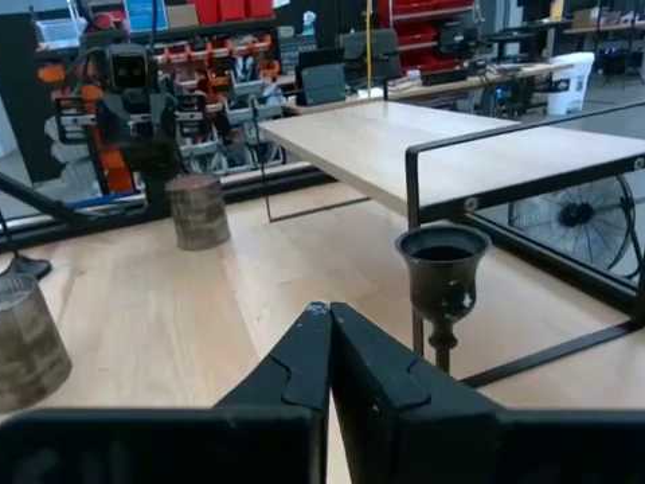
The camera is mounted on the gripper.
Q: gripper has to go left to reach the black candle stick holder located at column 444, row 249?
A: No.
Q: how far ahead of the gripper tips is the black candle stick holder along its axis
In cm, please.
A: 5.4
